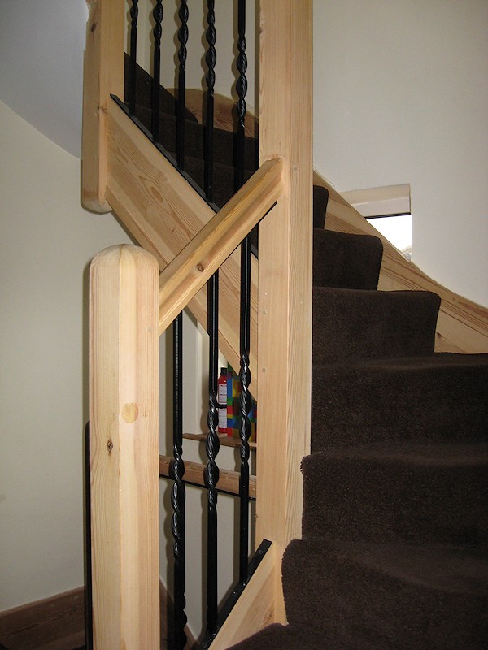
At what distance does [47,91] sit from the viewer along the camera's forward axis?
85.4 inches

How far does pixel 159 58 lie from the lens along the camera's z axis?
5.11 ft

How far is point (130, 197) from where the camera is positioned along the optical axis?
65.7 inches

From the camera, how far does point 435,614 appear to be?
98 cm

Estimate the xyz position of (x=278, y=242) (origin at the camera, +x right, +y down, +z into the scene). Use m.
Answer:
(0.08, -0.19, 1.20)

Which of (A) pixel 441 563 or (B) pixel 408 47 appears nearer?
(A) pixel 441 563

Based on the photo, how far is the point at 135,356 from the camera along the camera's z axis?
765 millimetres

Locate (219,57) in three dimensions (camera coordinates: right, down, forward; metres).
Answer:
(-0.14, -1.53, 3.04)

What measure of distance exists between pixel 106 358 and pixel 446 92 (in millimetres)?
1924

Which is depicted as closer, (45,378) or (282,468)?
(282,468)

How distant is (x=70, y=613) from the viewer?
254 cm

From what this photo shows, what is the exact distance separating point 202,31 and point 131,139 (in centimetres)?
178

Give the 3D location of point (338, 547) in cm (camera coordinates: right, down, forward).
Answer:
(21, 49, 116)

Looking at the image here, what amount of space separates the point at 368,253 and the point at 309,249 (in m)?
0.83

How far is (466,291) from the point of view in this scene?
205 centimetres

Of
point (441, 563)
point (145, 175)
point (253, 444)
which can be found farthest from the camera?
point (253, 444)

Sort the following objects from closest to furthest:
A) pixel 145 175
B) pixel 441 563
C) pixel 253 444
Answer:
pixel 441 563 < pixel 145 175 < pixel 253 444

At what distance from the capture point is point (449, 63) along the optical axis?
2084 mm

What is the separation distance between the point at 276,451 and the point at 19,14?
1.88m

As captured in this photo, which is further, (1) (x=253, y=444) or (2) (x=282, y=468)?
(1) (x=253, y=444)

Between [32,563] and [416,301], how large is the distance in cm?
207

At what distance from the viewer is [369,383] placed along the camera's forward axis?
4.55 ft

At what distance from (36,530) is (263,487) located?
1.72 meters
